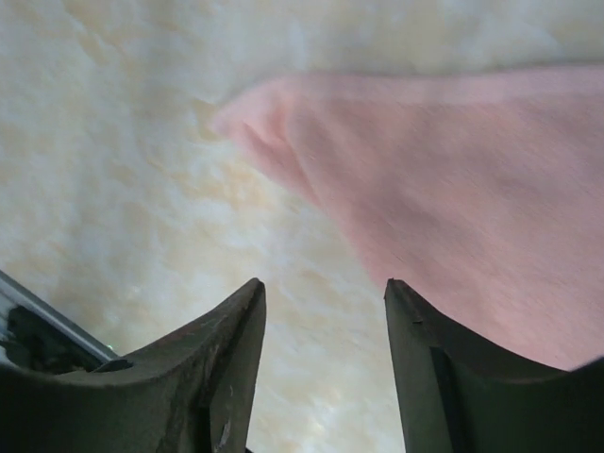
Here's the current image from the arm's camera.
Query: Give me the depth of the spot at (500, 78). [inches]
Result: Around 7.6 inches
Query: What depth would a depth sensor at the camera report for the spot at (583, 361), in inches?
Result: Around 8.3 inches
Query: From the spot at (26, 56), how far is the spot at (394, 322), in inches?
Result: Around 14.0 inches
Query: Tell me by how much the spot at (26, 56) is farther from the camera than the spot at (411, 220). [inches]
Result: Around 3.9 inches
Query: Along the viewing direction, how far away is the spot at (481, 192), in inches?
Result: Around 8.3 inches
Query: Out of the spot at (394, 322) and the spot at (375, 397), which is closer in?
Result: The spot at (394, 322)
